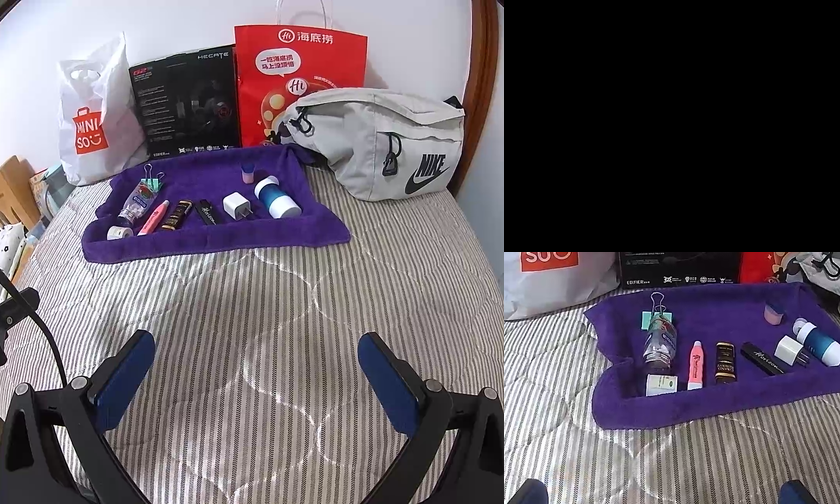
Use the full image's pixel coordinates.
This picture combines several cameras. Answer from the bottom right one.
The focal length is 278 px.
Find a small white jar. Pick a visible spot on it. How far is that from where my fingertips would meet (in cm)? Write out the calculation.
Where the fingertips would meet: pixel (663, 474), depth ≈ 13.1 cm
Small white jar: pixel (662, 385), depth ≈ 27.8 cm
Forward = object depth - fingertip depth = 27.8 - 13.1 = 14.7 cm
Right of the fingertips ≈ -0.1 cm
Down from the fingertips ≈ -5.2 cm
Straight-line distance = √(forward² + right² + down²) = √(14.7² + (-0.1)² + (-5.2)²) = 15.6 cm
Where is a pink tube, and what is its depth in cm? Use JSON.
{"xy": [696, 365], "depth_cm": 31.6}
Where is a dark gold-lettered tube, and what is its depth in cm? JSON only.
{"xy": [725, 363], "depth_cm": 32.1}
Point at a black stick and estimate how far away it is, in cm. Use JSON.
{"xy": [764, 359], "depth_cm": 32.4}
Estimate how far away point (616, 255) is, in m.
0.419
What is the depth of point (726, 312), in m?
0.405
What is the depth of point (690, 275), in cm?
44.4
